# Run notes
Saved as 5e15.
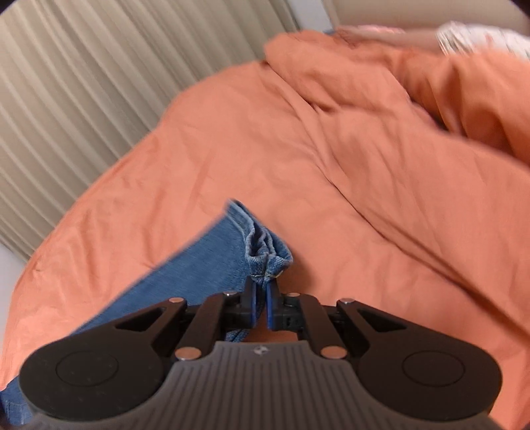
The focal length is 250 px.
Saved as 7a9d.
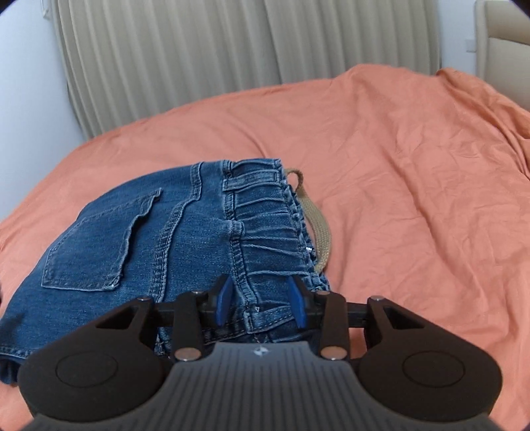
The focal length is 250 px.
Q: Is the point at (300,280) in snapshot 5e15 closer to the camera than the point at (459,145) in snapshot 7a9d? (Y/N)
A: Y
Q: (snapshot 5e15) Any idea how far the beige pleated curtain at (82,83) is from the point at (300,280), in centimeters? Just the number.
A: 137
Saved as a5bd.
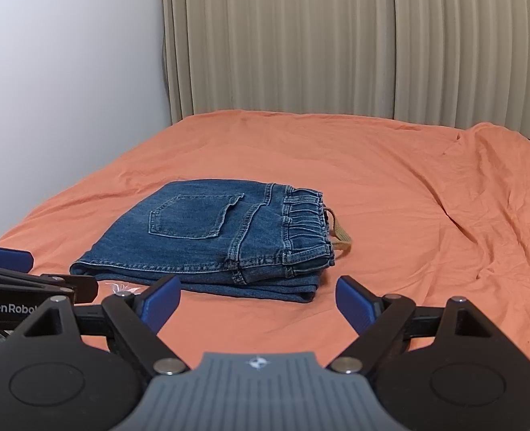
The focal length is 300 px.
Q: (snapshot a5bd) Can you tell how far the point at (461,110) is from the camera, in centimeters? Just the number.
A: 127
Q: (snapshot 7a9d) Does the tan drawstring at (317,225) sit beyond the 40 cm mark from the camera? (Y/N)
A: N
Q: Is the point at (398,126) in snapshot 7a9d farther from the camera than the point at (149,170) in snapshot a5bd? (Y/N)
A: N
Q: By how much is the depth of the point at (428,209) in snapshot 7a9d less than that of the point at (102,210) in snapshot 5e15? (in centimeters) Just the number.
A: 31
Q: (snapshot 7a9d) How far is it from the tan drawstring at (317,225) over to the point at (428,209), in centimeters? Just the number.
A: 12
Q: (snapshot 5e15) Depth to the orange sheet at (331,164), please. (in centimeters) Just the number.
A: 27
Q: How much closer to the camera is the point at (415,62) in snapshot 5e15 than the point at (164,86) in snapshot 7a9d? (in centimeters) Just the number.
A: 91
